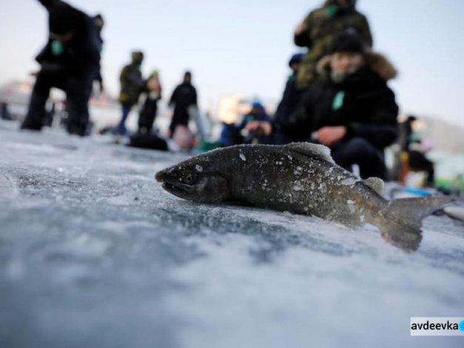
In the real world, the longest dimension of the camouflage pattern jacket located at (325, 34) is about 85 centimetres.
The physical width of the camouflage pattern jacket located at (325, 34) comes out to 59 centimetres.
Along its longest axis, the black coat located at (353, 113) measures 75 centimetres.
The distance of the camouflage pattern jacket located at (325, 34) from the black coat located at (353, 113) is about 109 centimetres.
